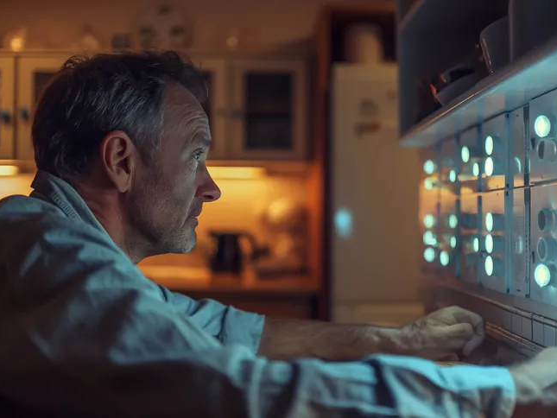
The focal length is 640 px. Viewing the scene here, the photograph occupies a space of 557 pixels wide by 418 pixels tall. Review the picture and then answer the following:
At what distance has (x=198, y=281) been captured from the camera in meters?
2.60

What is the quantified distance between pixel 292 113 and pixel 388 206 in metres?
0.67

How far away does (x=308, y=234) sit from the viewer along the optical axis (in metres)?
2.87

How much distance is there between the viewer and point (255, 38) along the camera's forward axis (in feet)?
9.90

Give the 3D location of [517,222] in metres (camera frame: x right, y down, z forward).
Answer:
(0.29, 0.02, 0.77)

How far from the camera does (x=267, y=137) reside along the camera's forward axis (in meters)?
2.80

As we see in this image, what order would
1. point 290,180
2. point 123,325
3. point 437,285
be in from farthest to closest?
point 290,180, point 437,285, point 123,325

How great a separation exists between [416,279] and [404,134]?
129cm

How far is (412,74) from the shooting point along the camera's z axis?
1.16 metres

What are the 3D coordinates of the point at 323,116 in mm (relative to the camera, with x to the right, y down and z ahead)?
(176, -363, 2502)

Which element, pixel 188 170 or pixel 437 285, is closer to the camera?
pixel 188 170

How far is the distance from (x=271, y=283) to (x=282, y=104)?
0.79m

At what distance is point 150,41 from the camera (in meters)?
2.90

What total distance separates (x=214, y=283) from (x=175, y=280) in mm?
168

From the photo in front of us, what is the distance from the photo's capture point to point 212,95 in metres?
2.77

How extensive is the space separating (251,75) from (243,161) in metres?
0.37

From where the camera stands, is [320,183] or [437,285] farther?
[320,183]

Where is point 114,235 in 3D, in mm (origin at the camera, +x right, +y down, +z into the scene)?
(-235, 38, 936)

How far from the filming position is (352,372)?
545 mm

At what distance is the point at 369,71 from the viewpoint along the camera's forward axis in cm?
236

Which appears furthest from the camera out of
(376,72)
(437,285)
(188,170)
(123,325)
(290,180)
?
(290,180)

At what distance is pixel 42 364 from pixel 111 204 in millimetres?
396

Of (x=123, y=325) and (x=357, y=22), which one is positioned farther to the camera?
(x=357, y=22)
